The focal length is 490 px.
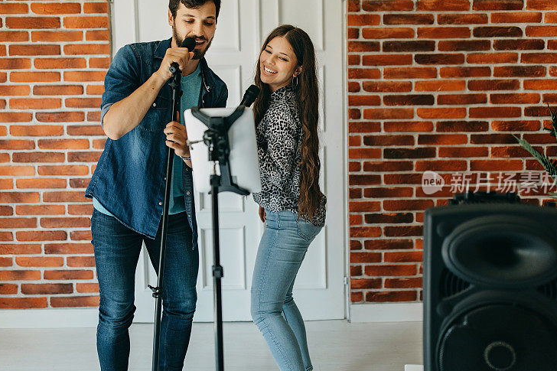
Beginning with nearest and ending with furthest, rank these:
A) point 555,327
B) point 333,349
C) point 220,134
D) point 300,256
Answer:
point 555,327 → point 220,134 → point 300,256 → point 333,349

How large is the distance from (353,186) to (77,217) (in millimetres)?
1587

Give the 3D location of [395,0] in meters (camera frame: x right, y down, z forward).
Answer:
(0.65, -1.02, 2.70)

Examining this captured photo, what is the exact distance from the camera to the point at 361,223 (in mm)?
2837

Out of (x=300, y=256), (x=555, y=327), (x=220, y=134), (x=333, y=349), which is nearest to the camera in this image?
(x=555, y=327)

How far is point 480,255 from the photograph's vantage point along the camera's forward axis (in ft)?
2.62

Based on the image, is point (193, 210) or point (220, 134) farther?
point (193, 210)

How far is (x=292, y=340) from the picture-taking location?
1794 millimetres

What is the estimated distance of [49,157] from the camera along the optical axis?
2.80 metres

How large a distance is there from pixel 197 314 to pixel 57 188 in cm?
109

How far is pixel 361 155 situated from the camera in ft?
9.18

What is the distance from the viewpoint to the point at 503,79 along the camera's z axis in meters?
2.76

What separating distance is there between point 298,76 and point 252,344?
1504 millimetres

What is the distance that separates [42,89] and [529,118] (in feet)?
9.03

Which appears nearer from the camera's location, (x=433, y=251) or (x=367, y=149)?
(x=433, y=251)

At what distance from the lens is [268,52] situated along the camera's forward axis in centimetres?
186

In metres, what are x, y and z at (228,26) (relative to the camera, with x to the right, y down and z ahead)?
(-0.28, -0.90, 2.79)

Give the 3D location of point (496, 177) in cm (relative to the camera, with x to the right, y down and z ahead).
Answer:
(126, -5, 282)

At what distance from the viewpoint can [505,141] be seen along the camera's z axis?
280 centimetres

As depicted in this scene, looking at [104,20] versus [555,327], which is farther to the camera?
[104,20]

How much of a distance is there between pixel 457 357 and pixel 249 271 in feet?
7.18

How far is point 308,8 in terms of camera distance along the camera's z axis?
2775 millimetres

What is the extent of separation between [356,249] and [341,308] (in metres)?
0.39
